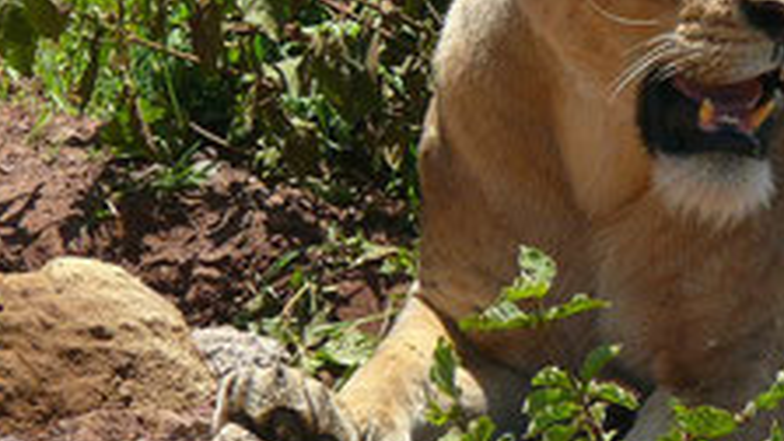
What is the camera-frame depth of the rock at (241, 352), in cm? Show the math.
Opposite edges: (191, 331), (292, 362)
Real size parallel to the image plane ≈ 17.8 cm
Apparent size = sqrt((292 - 191)^2 + (362 - 331)^2) = 106 px
Focal length ≈ 6340 px
Distance = focal length * real size / apparent size = 6340 * 17.8 / 106 = 1064.6 cm
